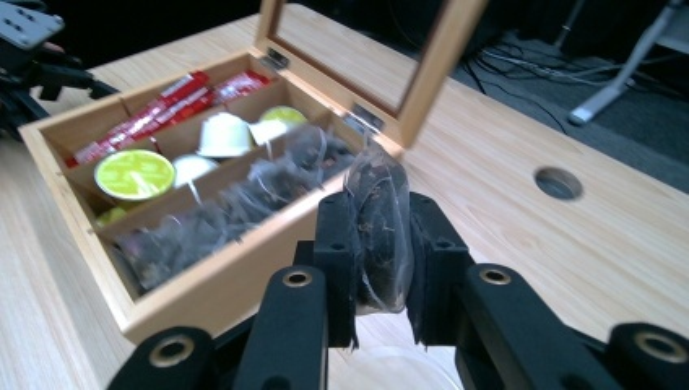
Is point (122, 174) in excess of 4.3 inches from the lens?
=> Yes.
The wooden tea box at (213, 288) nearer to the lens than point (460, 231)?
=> Yes.
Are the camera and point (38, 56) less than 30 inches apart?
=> Yes.
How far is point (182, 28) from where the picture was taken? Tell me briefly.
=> Maybe 50.2 inches.
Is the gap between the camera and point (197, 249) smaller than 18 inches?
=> Yes.
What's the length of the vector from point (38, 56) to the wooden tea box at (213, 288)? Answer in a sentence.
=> It comes to 13.0 inches.
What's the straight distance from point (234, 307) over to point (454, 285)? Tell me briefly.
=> Roughly 8.4 inches in a straight line.
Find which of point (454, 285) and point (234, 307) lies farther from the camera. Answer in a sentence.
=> Point (234, 307) is the farther one.
